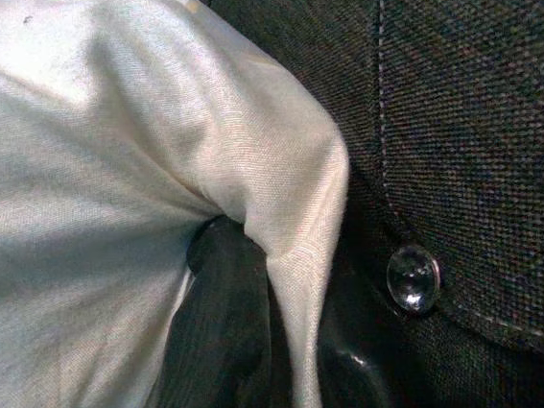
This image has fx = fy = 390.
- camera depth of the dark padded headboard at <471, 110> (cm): 6
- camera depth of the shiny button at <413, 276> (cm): 8
